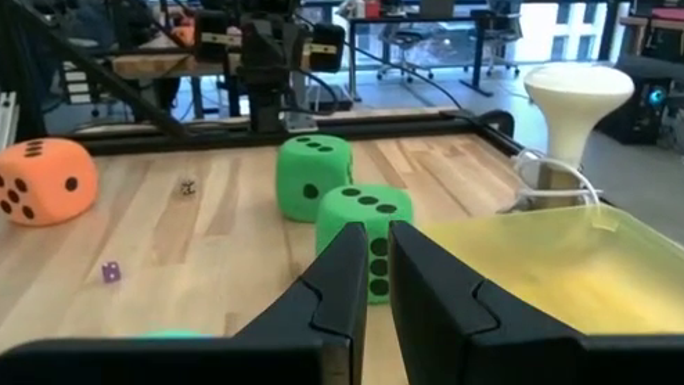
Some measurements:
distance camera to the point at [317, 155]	48.1 cm.
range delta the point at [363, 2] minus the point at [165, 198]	332.7 cm.
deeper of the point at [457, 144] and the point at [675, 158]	The point at [675, 158].
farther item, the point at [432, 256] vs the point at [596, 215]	The point at [596, 215].
